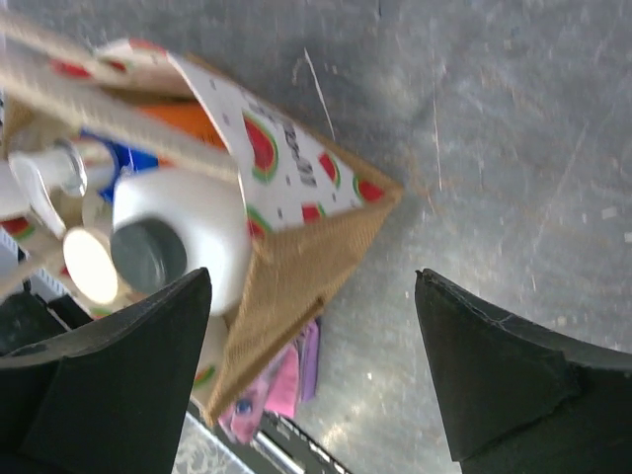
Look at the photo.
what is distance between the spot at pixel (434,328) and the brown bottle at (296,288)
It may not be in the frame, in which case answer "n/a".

n/a

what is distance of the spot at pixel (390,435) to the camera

0.373 meters.

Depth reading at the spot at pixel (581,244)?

0.250 meters.

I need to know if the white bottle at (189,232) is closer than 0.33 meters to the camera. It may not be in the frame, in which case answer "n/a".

Yep.

